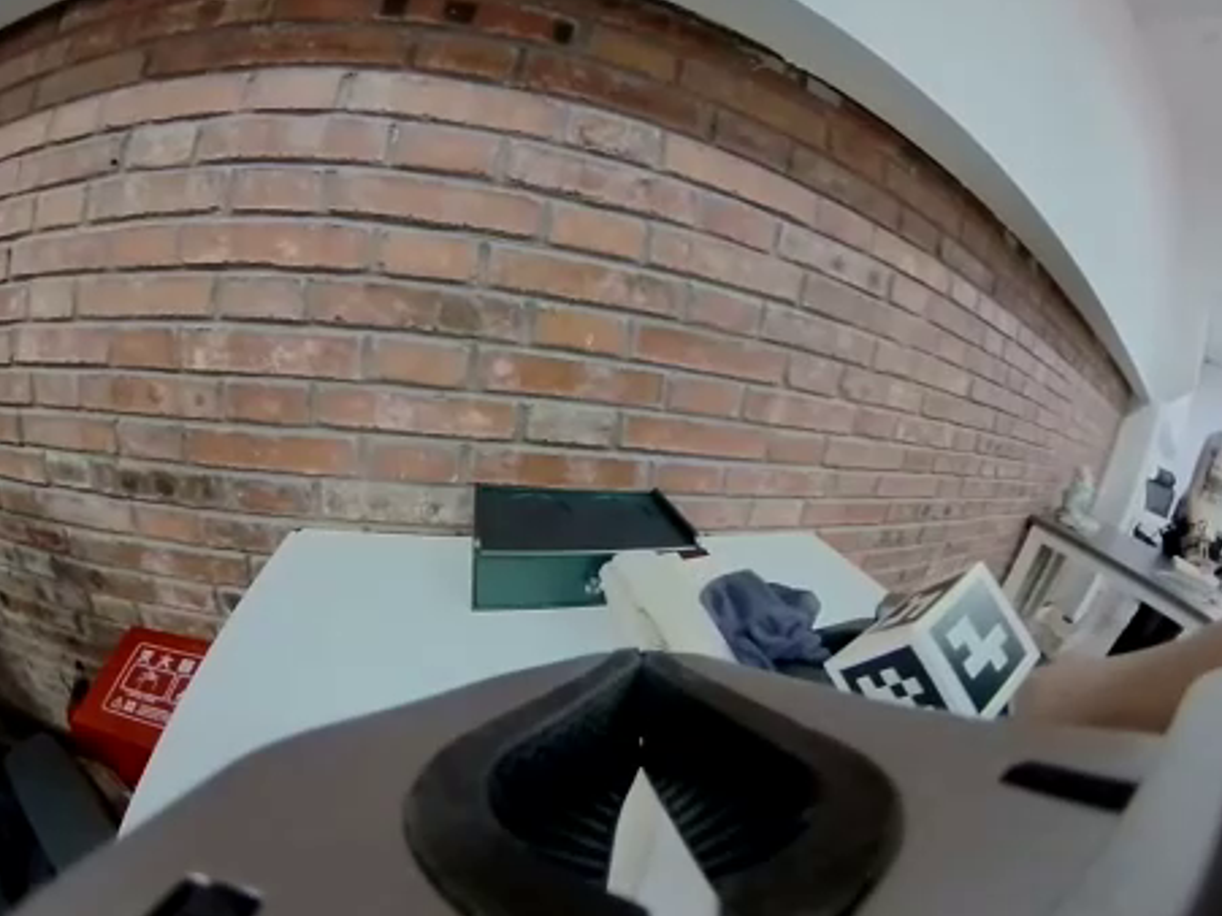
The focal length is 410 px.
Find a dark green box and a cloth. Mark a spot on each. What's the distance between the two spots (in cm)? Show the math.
Dark green box: at (540, 543), depth: about 40.5 cm
Cloth: at (762, 621), depth: about 30.2 cm
Difference across the image: about 20.2 cm
Depth difference = 40.5 - 30.2 = 10.3 cm
Total distance = sqrt(difference across the image^2 + depth difference^2) = sqrt(20.2^2 + 10.3^2) = 22.7 cm
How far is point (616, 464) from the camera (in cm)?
54.2
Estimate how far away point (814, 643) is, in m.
0.285
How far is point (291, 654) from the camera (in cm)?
26.9
